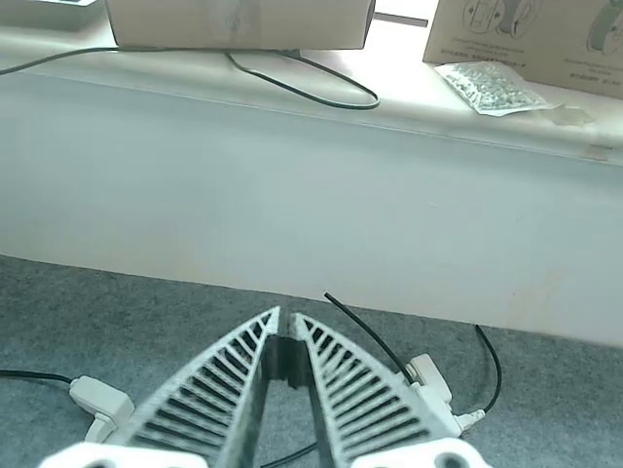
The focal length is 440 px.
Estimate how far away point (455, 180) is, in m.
0.381
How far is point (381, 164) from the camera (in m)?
0.377
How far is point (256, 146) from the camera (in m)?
0.377
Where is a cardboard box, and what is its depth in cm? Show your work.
Pixel: (154, 23)
Opposite edges: (111, 24), (369, 24)
Apparent size = 369 - 111 = 258 px
Actual size ≈ 17.9 cm
Distance = focal length * actual size / apparent size = 440 * 17.9 / 258 = 30.5 cm
